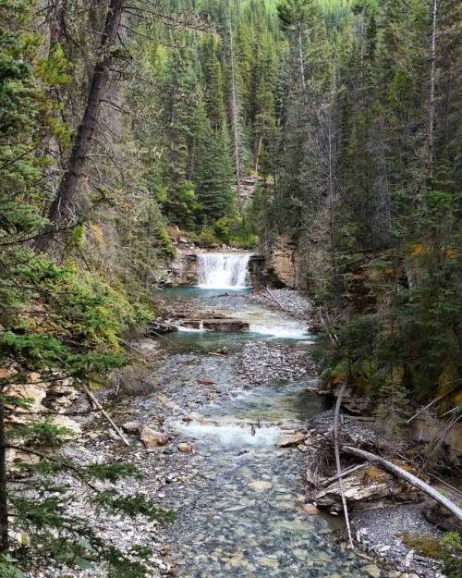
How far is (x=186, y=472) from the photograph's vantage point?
8.78m

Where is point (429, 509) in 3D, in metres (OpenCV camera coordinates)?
(3.09, 3.43, 7.25)

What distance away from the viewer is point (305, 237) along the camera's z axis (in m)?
29.5

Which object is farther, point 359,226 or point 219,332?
point 219,332

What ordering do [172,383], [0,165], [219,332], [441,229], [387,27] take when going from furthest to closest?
1. [387,27]
2. [219,332]
3. [172,383]
4. [441,229]
5. [0,165]

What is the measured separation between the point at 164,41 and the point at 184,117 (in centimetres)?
4238

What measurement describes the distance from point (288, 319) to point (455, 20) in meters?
14.4

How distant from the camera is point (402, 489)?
7645mm

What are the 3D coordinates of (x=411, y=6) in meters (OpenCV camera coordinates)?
(8.56, -13.39, 22.00)

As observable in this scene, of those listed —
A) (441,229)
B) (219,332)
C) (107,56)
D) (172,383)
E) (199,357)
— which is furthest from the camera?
(219,332)

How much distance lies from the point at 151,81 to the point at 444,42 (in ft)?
47.4

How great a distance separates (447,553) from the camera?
4.18m

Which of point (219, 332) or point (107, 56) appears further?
point (219, 332)

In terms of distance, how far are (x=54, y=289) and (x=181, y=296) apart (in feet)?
88.7

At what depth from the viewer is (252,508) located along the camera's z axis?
25.1 ft

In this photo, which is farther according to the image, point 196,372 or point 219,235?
point 219,235

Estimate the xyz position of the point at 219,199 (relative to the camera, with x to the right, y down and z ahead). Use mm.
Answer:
(-1142, -8858, 45906)

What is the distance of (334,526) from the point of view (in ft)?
23.6

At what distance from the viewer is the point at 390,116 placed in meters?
23.4

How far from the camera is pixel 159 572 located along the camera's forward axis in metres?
6.00

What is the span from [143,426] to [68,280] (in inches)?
278

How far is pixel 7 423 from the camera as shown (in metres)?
6.43

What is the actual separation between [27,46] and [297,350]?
14859 millimetres
